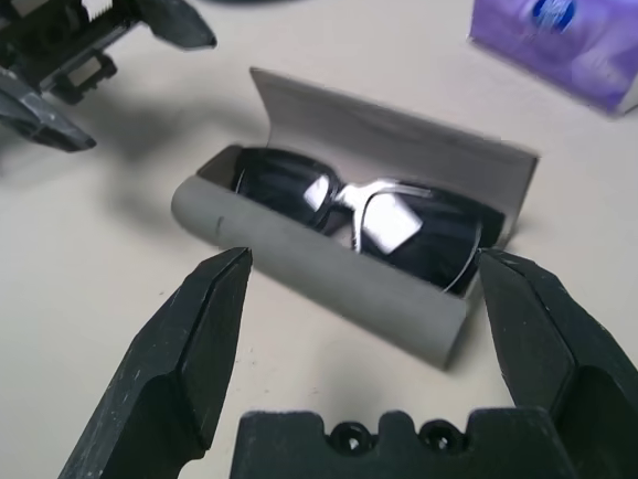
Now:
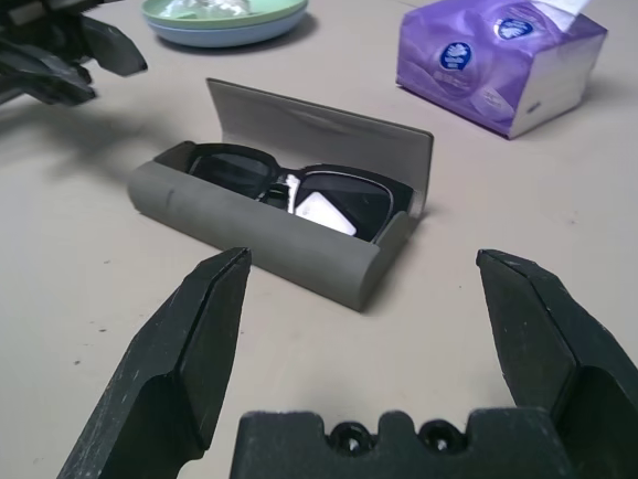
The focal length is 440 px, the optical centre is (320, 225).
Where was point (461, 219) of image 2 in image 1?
[559, 238]
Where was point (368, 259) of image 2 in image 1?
[457, 325]
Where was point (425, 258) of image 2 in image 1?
hidden
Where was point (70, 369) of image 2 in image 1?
hidden
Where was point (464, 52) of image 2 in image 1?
[565, 9]
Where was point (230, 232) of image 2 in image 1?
[291, 270]
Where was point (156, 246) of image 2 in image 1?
hidden
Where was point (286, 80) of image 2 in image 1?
[337, 39]
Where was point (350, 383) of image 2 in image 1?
hidden
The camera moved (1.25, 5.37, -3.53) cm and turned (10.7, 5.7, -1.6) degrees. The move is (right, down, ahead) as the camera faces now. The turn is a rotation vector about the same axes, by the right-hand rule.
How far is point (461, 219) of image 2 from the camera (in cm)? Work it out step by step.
Match in image 1: (559, 238)
Lens distortion: small
Corrected for the turn = (559, 238) rotated by (-10.7, -5.7, 1.6) degrees = (508, 325)
Parallax in y = 325 - 219 = 106 px
Pixels from centre = 325 - 225 = 100 px
Depth = (focal length * move down - pixels from centre * move ahead) / parallax = (440 * 5.37 - 100 * (-3.53)) / 106 = (2362.8 - (-353)) / 106 = 2715.8 / 106 = 25.6 cm
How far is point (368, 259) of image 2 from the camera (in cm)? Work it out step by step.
Match in image 1: (457, 325)
Lens distortion: small
Corrected for the turn = (457, 325) rotated by (-10.7, -5.7, 1.6) degrees = (413, 416)
Parallax in y = 416 - 259 = 157 px
Pixels from centre = 416 - 225 = 191 px
Depth = (focal length * move down - pixels from centre * move ahead) / parallax = (440 * 5.37 - 191 * (-3.53)) / 157 = (2362.8 - (-674.23)) / 157 = 3037.03 / 157 = 19.3 cm
